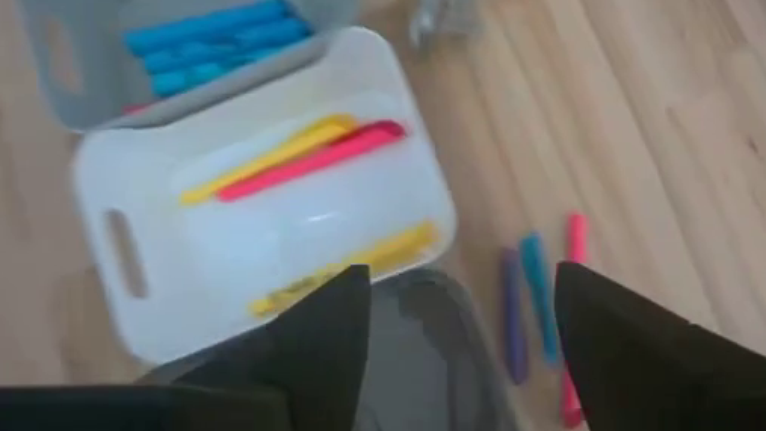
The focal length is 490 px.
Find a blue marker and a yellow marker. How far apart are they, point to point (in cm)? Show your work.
Blue marker: pixel (532, 247), depth ≈ 33.3 cm
Yellow marker: pixel (334, 126), depth ≈ 33.7 cm
Offset across the image ≈ 15.9 cm
Depth offset = 33.7 - 33.3 = 0.4 cm
Total distance = √(offset across the image² + depth offset²) = √(15.9² + 0.4²) = 15.9 cm
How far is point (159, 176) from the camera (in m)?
0.341
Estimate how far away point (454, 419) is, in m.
0.327
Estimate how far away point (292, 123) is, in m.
0.347
